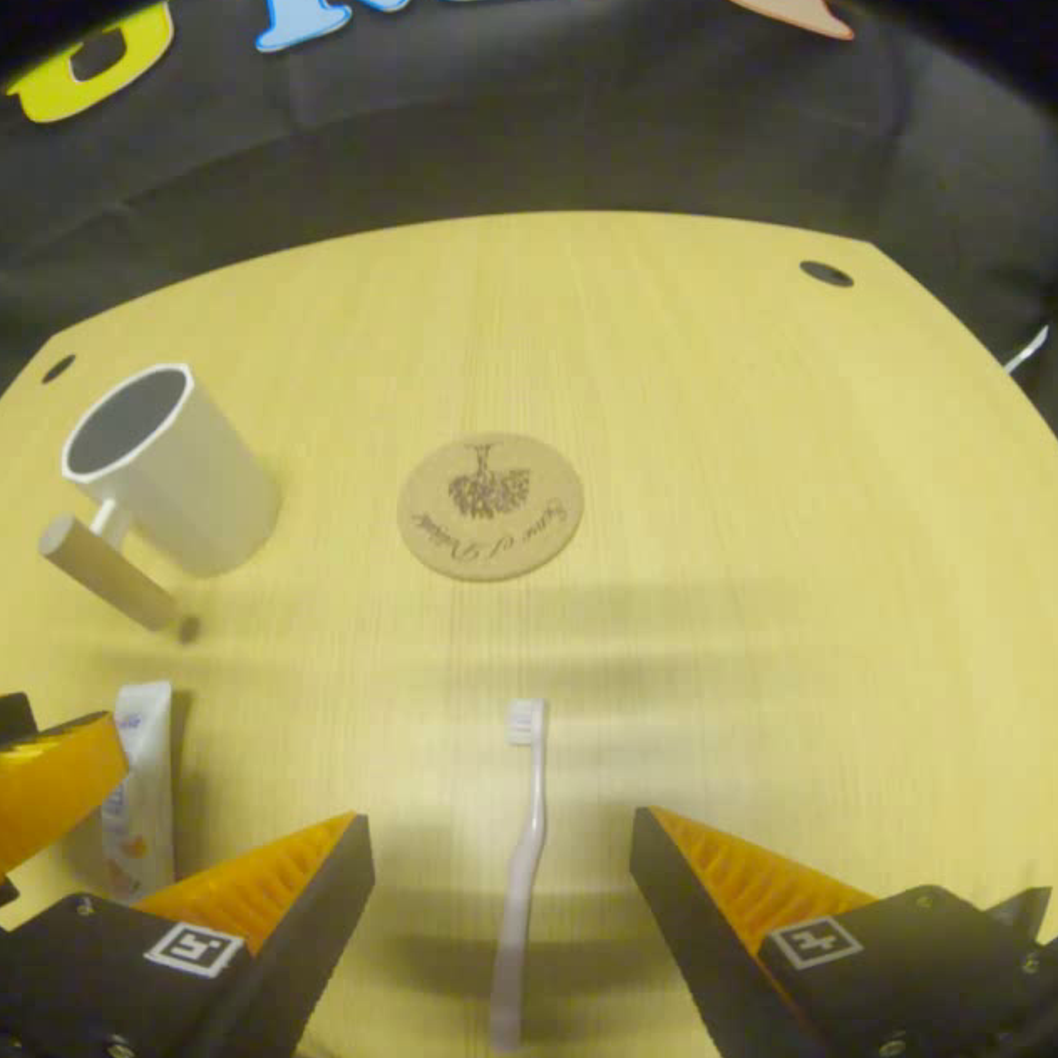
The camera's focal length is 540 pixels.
the round cork coaster, width
A rough figure will do. Answer: 9 centimeters
What's the camera depth reading for the white toothbrush? A rough figure will do. Answer: 20 centimeters
